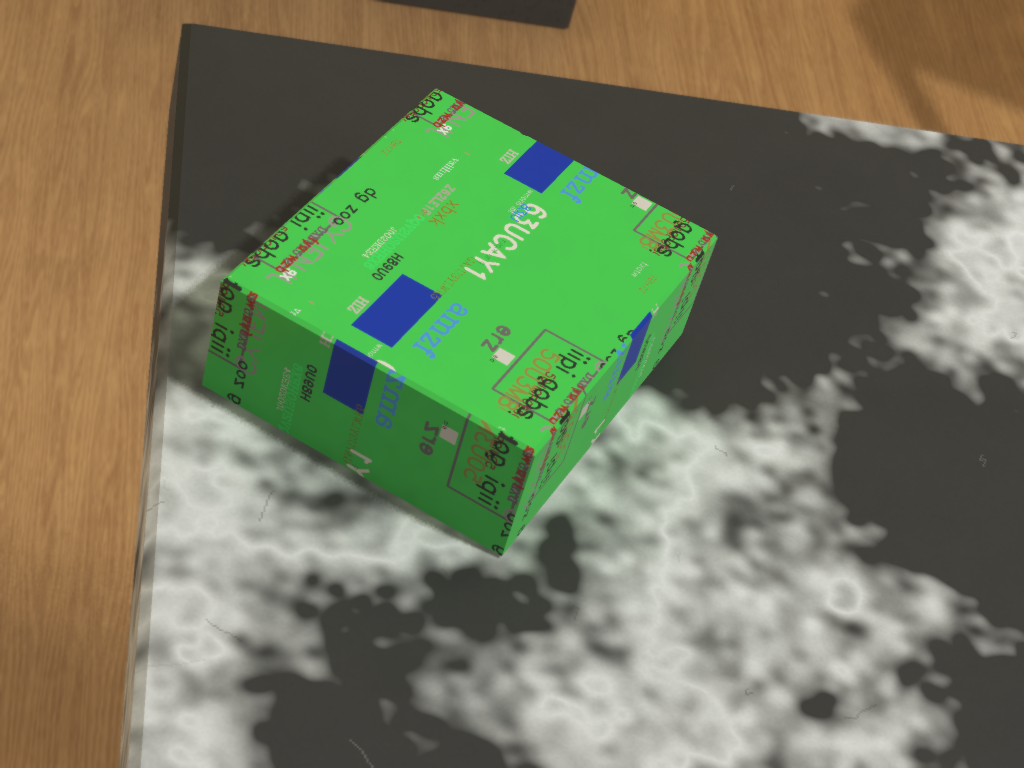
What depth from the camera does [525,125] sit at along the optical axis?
1.770 ft

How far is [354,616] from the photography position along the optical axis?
0.423 m

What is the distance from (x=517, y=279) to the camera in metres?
0.454

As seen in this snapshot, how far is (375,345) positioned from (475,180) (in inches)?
2.23

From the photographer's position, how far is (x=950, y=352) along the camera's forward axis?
1.689 feet

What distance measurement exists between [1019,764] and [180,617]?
15.8 cm

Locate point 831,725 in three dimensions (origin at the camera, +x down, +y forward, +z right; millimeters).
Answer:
(63, 430, 59)

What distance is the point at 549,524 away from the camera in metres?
0.450

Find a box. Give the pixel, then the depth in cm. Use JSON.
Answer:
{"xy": [457, 316], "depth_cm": 44.3}

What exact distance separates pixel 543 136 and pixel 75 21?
5.168ft

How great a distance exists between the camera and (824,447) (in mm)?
484

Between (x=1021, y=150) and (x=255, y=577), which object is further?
(x=1021, y=150)

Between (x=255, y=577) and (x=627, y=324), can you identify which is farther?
(x=627, y=324)

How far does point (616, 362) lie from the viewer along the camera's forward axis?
44.7 centimetres

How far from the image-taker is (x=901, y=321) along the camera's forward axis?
20.42 inches

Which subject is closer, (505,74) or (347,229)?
(347,229)

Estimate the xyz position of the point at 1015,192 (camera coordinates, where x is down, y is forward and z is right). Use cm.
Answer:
(-4.7, 56.4, 12.2)

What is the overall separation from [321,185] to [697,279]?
8.7 cm
